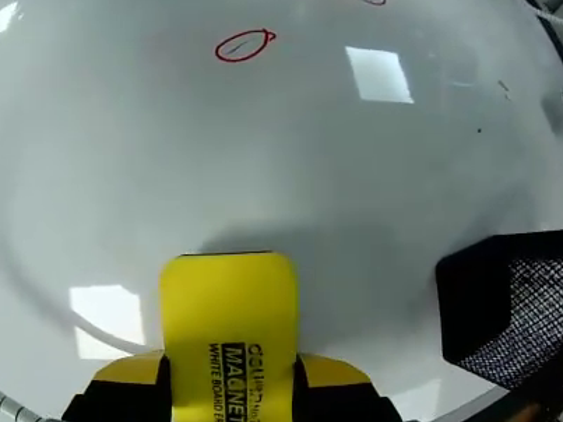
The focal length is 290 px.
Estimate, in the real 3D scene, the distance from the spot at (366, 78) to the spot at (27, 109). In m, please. 0.222 m
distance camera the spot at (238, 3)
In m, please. 0.165 m
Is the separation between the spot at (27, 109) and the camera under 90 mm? no
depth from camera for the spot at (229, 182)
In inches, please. 5.8 in
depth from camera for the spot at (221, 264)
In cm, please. 9.3 cm
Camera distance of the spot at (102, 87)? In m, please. 0.142 m
